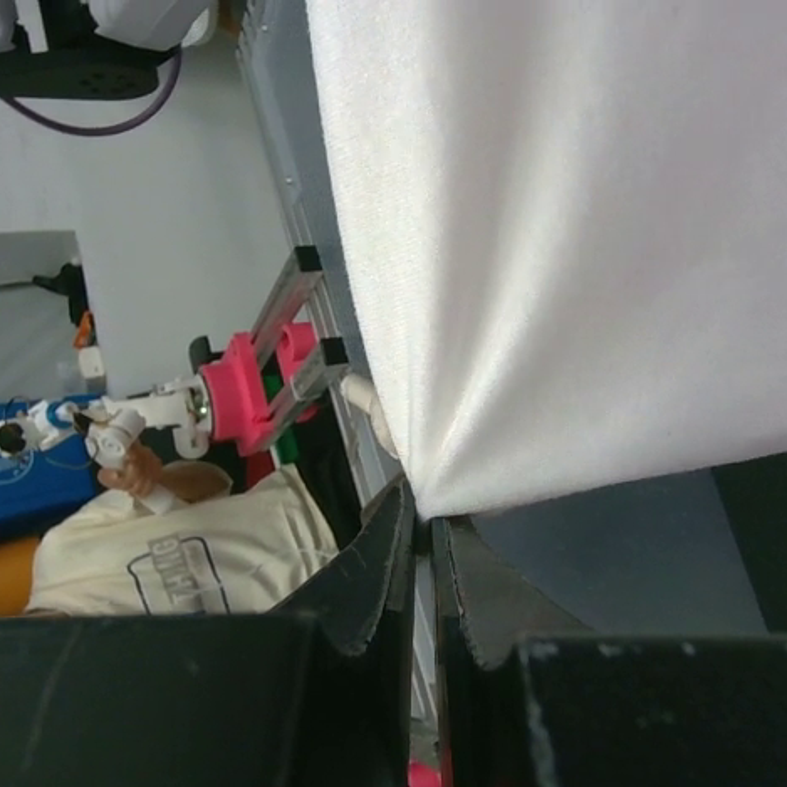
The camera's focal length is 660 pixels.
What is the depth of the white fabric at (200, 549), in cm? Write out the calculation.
True span ≈ 44.1 cm
Edges: (34, 571), (330, 532)
Span in pixels = √((330 - 34)² + (571 - 532)²) = 299 px
Distance = focal length × true span / span in pixels = 660 × 44.1 / 299 = 97.3 cm
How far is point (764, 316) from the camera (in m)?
0.14
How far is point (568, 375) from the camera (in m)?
0.13
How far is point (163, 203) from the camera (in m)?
2.40
